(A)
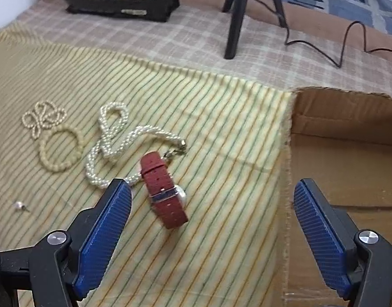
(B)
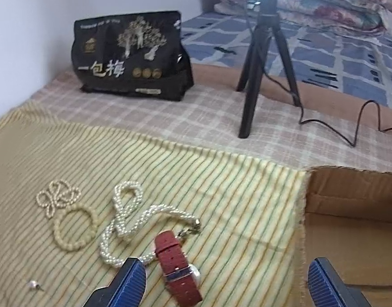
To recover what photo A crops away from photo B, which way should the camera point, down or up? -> up
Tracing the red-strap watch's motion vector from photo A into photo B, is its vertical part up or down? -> down
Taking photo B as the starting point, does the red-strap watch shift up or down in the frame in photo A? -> up
